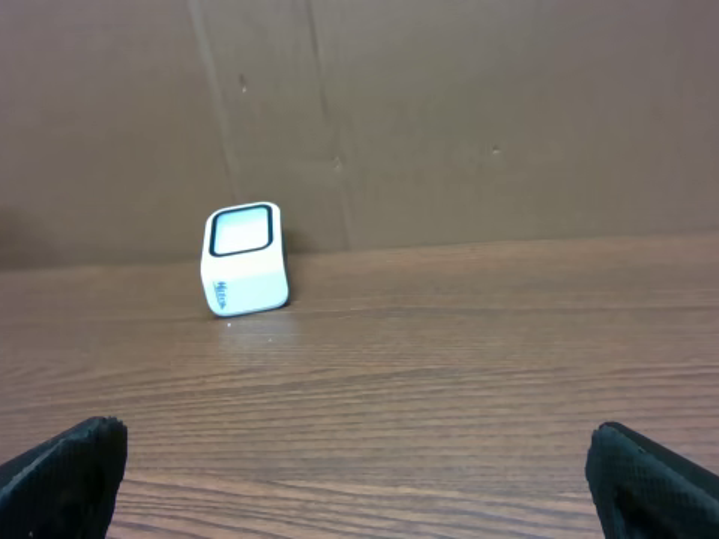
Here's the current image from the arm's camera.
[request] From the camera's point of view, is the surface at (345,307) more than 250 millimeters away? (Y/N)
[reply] Y
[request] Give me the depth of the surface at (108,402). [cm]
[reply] Approximately 44.4 centimeters
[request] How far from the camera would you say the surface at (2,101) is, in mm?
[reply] Approximately 694 millimeters
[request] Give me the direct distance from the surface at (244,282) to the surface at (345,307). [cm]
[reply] Approximately 11.4 centimeters
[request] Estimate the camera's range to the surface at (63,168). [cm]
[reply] Approximately 72.5 centimeters
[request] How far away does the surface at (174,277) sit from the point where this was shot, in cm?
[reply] Approximately 69.0 centimeters
